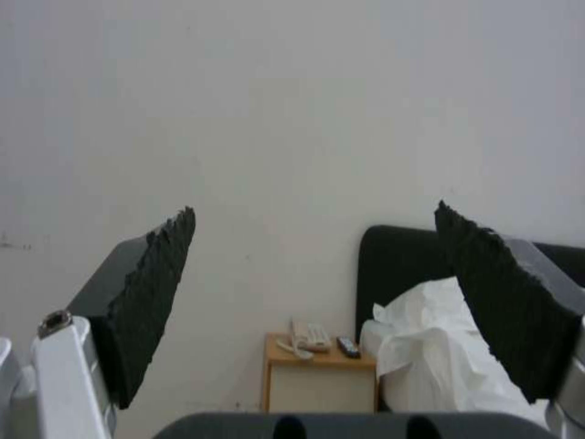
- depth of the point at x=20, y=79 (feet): 4
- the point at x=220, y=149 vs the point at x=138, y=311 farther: point at x=220, y=149
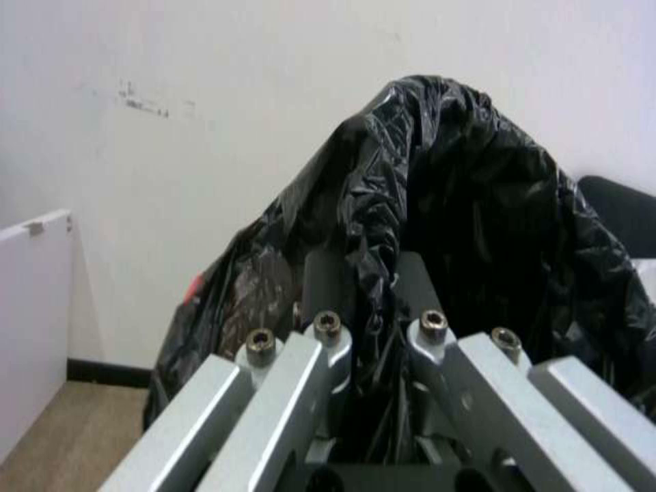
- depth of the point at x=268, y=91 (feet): 3
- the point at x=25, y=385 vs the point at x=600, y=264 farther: point at x=25, y=385
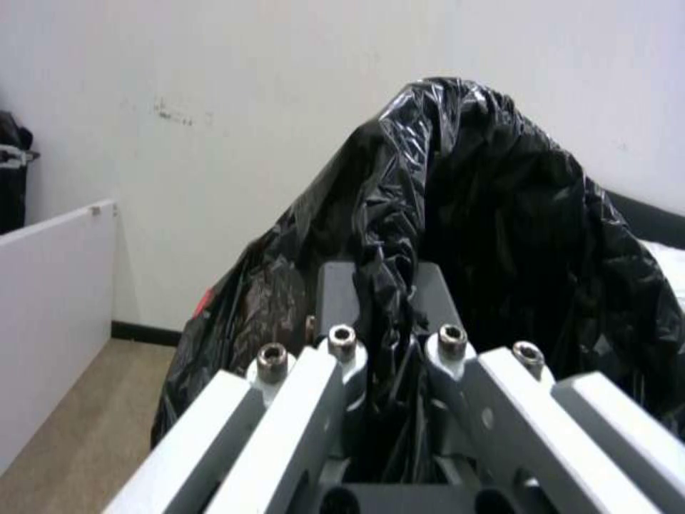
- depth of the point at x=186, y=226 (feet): 4
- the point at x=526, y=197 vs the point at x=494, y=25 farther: point at x=494, y=25
